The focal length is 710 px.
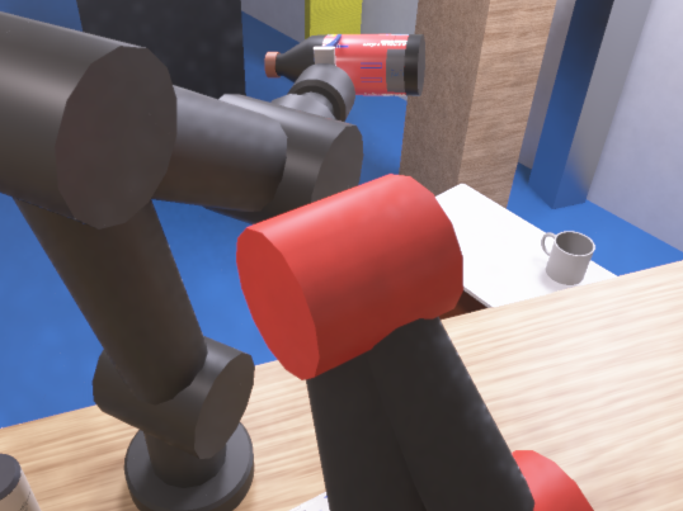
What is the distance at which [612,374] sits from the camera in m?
0.928

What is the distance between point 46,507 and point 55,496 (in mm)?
15

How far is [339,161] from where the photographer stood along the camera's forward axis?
1.939ft

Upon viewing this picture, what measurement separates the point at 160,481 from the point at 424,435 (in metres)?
0.440

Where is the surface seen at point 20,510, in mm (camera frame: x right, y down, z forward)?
(-300, 239, 642)

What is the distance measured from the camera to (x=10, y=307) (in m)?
2.262

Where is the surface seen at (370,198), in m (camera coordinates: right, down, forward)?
(0.015, -0.030, 0.372)

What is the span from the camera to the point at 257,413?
2.804 feet

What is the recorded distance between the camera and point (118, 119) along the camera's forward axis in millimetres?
395

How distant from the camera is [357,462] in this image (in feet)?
1.345

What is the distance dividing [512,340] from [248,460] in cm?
40.4

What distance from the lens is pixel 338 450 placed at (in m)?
0.412

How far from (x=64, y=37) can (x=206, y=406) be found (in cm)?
35.5

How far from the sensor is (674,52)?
234.4 centimetres

